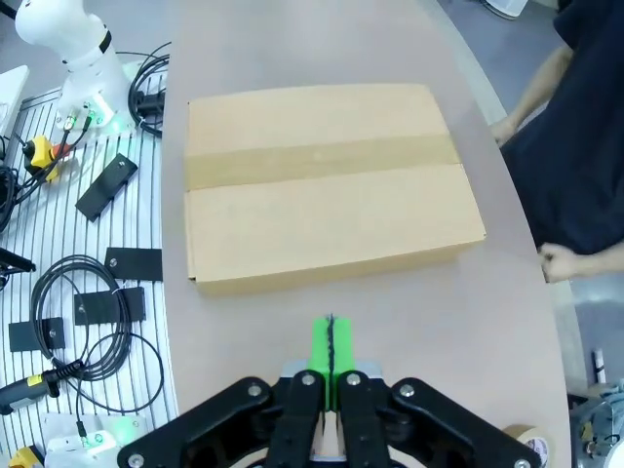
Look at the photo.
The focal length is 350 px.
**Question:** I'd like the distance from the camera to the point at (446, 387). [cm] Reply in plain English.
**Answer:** Relative to the camera, the point at (446, 387) sits at a depth of 44.0 centimeters.

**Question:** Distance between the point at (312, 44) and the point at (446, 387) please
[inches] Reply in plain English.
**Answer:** In the real scene, the point at (312, 44) and the point at (446, 387) are separated by 25.7 inches, point to point.

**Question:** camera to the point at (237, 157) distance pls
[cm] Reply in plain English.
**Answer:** The depth of the point at (237, 157) is 40.3 centimeters.

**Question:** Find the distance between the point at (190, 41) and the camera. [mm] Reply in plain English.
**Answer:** The camera is separated from the point at (190, 41) by 598 millimeters.

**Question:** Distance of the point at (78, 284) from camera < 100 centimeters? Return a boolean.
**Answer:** true

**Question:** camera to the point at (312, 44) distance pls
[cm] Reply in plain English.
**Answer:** The camera sees the point at (312, 44) at a depth of 61.9 centimeters.

